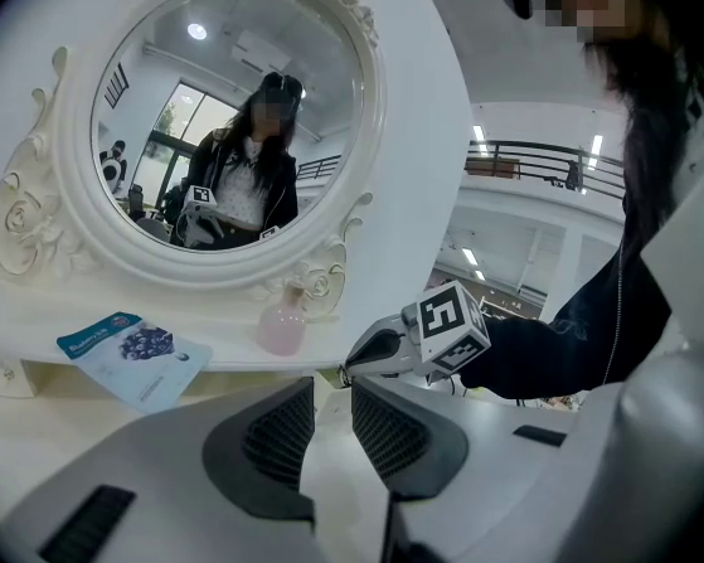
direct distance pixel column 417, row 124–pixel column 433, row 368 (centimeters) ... 63.1
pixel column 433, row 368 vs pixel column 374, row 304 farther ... pixel column 374, row 304
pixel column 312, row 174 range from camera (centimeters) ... 33.5
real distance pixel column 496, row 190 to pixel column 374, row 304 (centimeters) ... 248.1
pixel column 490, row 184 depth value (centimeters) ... 196.6
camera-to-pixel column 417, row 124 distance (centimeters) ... 45.9
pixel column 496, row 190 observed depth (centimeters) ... 193.0
